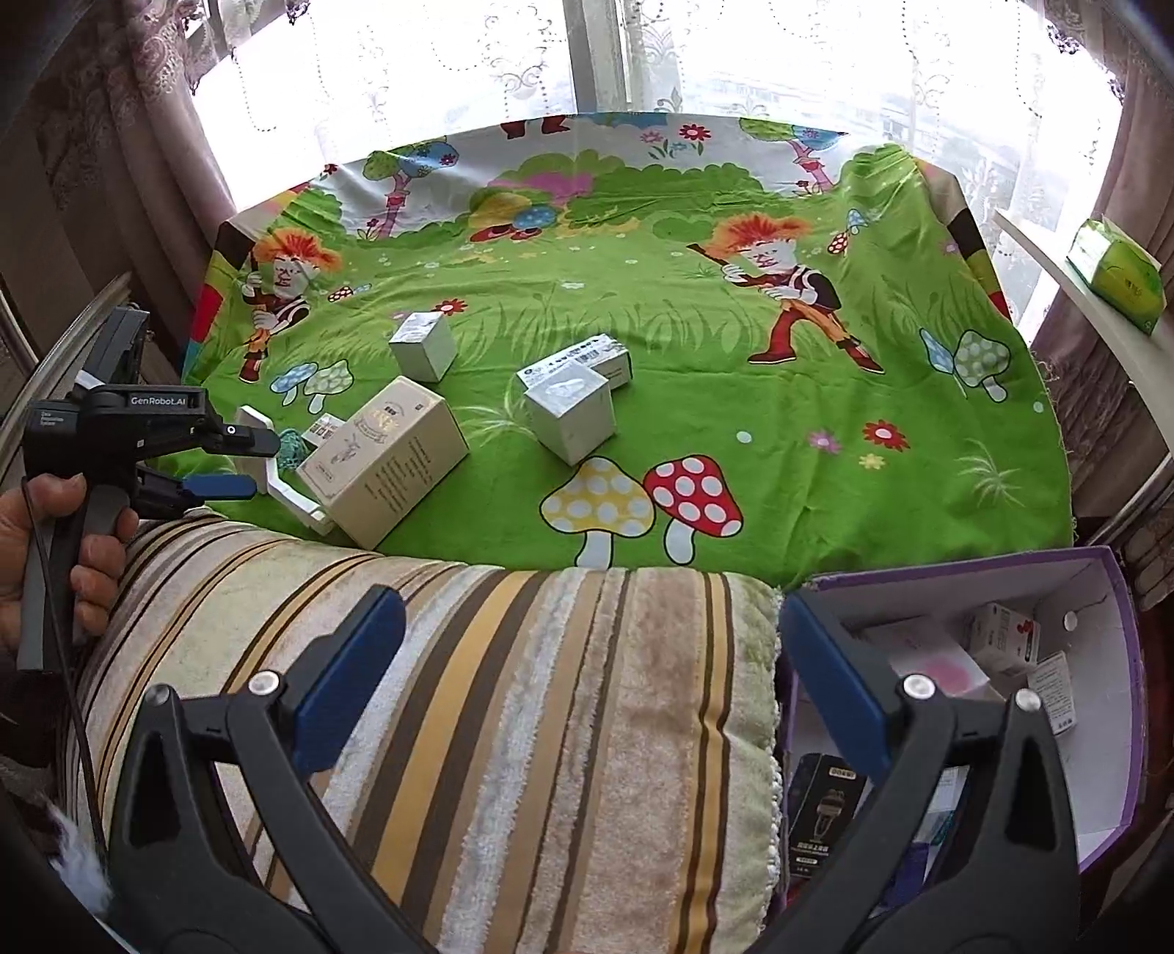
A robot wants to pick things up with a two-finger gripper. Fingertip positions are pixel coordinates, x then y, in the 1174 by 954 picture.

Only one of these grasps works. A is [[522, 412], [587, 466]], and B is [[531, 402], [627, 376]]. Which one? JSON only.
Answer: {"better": "A", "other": "slips"}

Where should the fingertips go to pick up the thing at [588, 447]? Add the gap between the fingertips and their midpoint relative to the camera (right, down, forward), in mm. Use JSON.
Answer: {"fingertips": [[523, 445], [626, 413]], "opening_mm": 66, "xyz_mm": [-12, -16, 277]}

